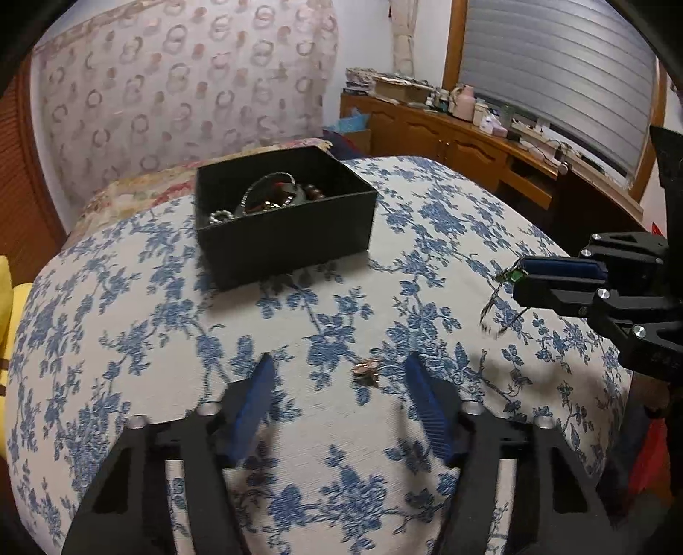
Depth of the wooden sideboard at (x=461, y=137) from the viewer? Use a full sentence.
In camera coordinates, the wooden sideboard at (x=461, y=137) has a depth of 1131 mm.
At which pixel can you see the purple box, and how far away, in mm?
I can't spot any purple box.
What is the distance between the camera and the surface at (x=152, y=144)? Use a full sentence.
The range from the camera to the surface at (x=152, y=144) is 1296 mm.
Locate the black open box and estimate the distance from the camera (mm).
(x=282, y=226), 165 mm
